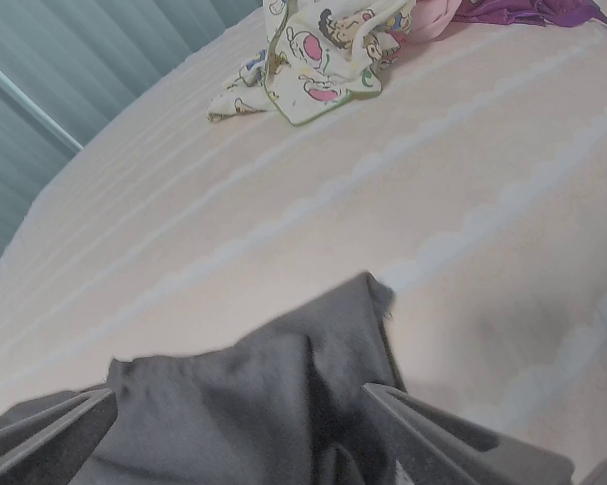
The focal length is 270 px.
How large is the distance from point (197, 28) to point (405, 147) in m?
1.472

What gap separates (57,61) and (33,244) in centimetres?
113.4

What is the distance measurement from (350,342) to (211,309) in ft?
0.308

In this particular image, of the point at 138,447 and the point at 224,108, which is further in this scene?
the point at 224,108

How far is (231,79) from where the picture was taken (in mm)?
332

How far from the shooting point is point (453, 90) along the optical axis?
20.5cm

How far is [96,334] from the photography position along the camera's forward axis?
7.55 inches

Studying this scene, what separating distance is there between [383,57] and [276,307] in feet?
0.877

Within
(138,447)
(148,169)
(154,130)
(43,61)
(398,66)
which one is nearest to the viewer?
(138,447)

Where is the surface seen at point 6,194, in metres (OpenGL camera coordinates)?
(-1.942, 0.375, -1.079)

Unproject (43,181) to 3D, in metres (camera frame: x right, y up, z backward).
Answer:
(-1.624, 0.440, -1.178)

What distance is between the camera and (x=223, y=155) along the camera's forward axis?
27.5 cm

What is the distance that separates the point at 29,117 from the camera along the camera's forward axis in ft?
2.976

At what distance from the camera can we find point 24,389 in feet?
0.603

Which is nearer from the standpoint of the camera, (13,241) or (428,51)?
(428,51)

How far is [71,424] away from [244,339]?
100 millimetres

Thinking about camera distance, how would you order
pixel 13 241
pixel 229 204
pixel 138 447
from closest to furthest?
1. pixel 138 447
2. pixel 229 204
3. pixel 13 241

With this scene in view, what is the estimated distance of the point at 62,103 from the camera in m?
0.977

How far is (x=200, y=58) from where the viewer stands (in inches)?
29.46

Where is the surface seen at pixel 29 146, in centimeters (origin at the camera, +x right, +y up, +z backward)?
(-156.0, 62.4, -99.9)

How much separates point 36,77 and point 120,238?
4.993 ft

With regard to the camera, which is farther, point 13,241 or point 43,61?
point 43,61

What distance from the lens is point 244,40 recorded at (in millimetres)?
615
